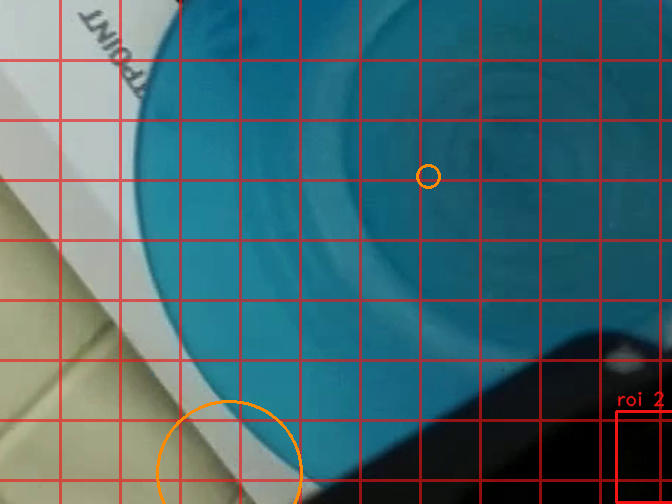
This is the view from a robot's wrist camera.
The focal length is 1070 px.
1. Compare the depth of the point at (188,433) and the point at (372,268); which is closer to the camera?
The point at (372,268).
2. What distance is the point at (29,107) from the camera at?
36.3 cm.
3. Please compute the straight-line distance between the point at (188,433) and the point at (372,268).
22.9 cm.
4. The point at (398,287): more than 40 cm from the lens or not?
No.
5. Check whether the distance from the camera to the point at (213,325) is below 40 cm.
Yes.
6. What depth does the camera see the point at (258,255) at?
21.8 cm.
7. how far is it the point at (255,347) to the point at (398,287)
3.0 cm.
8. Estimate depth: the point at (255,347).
21.7 cm.
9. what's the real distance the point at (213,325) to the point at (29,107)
17.4 cm.
